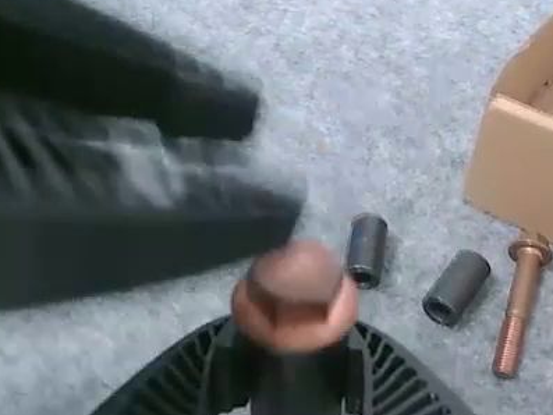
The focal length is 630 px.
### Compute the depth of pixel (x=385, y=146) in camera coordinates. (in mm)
359

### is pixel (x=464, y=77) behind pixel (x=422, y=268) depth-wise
Yes.

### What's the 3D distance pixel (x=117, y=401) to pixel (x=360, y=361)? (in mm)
41

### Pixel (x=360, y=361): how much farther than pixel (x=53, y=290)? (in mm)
31

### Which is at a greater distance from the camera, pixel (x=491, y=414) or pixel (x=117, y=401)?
pixel (x=491, y=414)

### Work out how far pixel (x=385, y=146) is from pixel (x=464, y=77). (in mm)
90

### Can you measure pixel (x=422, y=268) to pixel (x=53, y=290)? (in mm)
243

